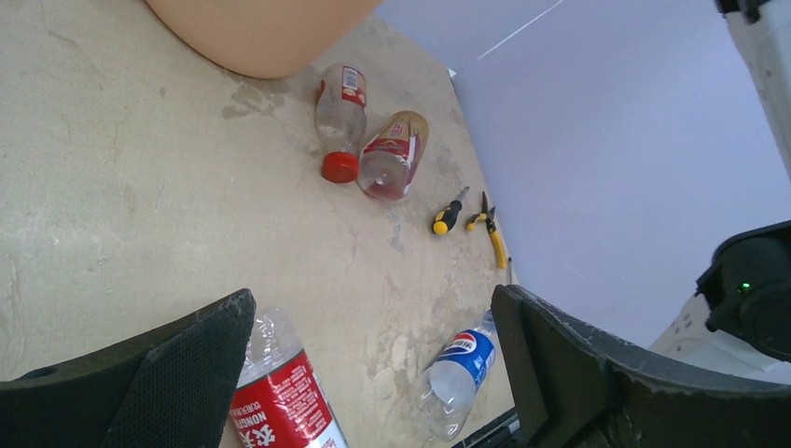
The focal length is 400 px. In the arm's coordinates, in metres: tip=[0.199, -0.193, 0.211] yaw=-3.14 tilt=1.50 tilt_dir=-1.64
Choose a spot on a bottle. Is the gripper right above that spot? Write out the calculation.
Bottle: at (341, 121)
Spot straight below the gripper: (159, 387)
Gap right in the picture ≈ 0.083 m
Gap up in the picture ≈ 0.302 m
Picture right, in the arm's axes = (cos(yaw), sin(yaw)) = (cos(-3.14), sin(-3.14)) = (-1.000, -0.002)
Picture up, in the arm's axes = (-sin(yaw), cos(yaw)) = (0.002, -1.000)
Move = gap right × picture right + gap up × picture up = 0.083 × (-1.000, -0.002) + 0.302 × (0.002, -1.000) = (-0.082, -0.302) m
Target = tip + move = (0.199, -0.193) + (-0.082, -0.302) = (0.117, -0.495) m
Length of the move = √((-0.082)² + (-0.302)²) = 0.313 m
Lined up (within 0.02 m)? 0.313 ≥ 0.02, so no
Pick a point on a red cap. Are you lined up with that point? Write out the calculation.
Red cap: at (341, 165)
Spot straight below the gripper: (159, 387)
Gap right in the picture ≈ 0.097 m
Gap up in the picture ≈ 0.248 m
Picture right, in the arm's axes = (cos(yaw), sin(yaw)) = (cos(-3.14), sin(-3.14)) = (-1.000, -0.002)
Picture up, in the arm's axes = (-sin(yaw), cos(yaw)) = (0.002, -1.000)
Move = gap right × picture right + gap up × picture up = 0.097 × (-1.000, -0.002) + 0.248 × (0.002, -1.000) = (-0.097, -0.248) m
Target = tip + move = (0.199, -0.193) + (-0.097, -0.248) = (0.102, -0.441) m
Length of the move = √((-0.097)² + (-0.248)²) = 0.266 m
Lined up (within 0.02 m)? 0.266 ≥ 0.02, so no
